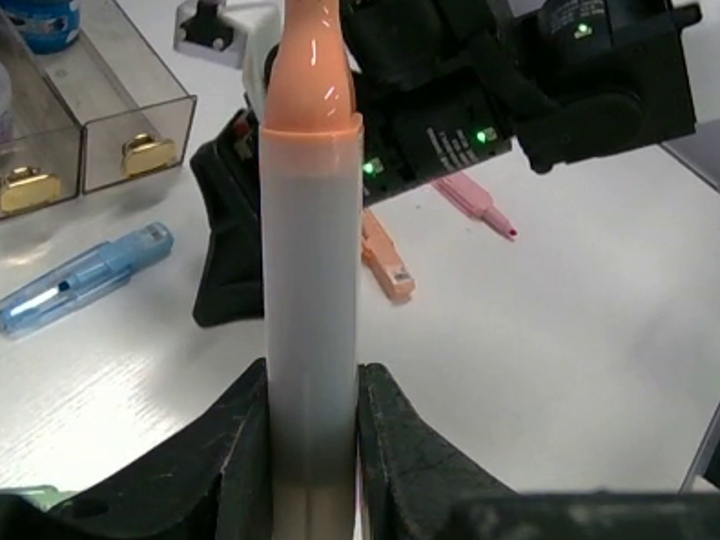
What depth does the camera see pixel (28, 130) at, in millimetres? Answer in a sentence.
That's 469 mm.
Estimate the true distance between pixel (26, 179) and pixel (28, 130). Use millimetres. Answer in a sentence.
It comes to 77 mm.
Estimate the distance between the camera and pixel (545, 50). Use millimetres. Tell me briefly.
326 mm.
